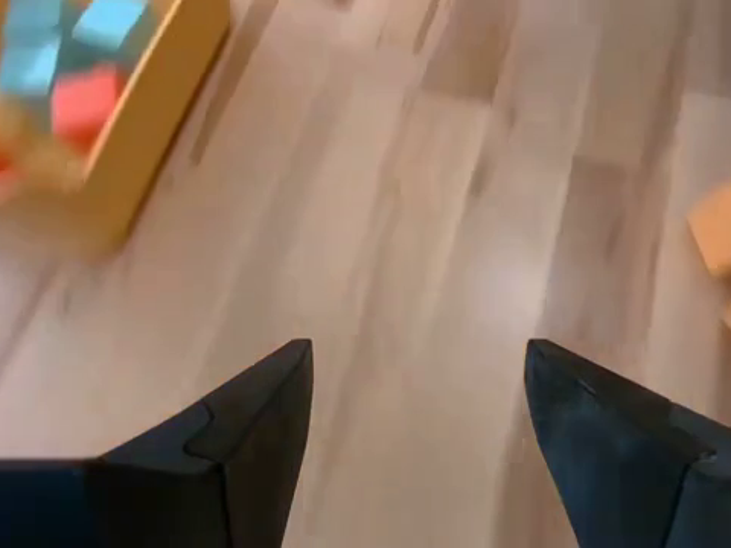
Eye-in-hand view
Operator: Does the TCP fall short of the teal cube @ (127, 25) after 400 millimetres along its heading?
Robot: No
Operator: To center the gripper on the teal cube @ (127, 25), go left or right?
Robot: Left
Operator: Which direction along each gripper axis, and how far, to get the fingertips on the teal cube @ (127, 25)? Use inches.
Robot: Left 5.3 inches, then up 3.6 inches, then forward 6.7 inches
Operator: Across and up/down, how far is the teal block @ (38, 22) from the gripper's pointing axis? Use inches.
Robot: Left 7.1 inches, then up 3.6 inches
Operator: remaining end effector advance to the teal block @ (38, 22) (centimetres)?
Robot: Roughly 17.4 centimetres
